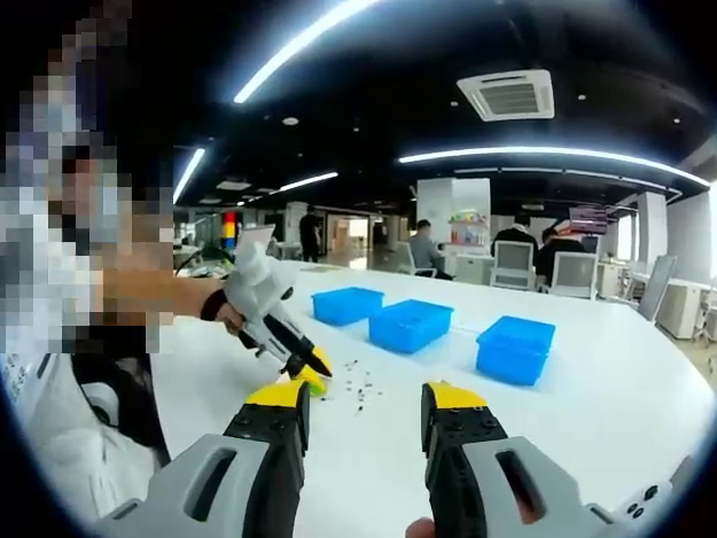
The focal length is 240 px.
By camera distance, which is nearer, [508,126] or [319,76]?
[319,76]

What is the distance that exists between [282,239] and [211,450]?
5.339 metres

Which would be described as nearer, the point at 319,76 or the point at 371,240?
the point at 319,76

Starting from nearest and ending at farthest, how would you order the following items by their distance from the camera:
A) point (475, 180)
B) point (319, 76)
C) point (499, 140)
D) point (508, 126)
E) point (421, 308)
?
point (421, 308)
point (319, 76)
point (508, 126)
point (499, 140)
point (475, 180)

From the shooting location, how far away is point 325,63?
1.735 metres

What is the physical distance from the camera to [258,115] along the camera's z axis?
2.656 meters

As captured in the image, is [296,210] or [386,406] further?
[296,210]

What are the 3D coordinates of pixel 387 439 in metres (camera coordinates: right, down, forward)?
(0.029, 0.183, 0.211)

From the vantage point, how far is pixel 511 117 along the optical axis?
1973mm

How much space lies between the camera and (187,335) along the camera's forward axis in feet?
1.401

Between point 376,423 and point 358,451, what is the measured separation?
0.163ft

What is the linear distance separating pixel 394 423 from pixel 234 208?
18.892 feet

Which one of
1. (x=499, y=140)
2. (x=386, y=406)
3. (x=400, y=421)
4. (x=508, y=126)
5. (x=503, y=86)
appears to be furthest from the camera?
(x=499, y=140)

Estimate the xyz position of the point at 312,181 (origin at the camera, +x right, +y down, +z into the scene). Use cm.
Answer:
(-96.1, -181.5, 476.3)

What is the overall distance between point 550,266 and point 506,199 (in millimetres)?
3640

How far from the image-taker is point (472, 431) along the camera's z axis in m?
0.060

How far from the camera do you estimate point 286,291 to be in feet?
0.926

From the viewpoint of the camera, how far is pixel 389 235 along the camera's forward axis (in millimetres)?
4683

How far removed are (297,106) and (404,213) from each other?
2.880m

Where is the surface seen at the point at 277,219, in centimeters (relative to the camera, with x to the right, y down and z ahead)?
(-178.1, -107.7, 501.7)

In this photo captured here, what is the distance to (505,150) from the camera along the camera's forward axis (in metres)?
2.893

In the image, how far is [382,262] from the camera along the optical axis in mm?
4679

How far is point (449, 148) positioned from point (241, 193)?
444.1 centimetres
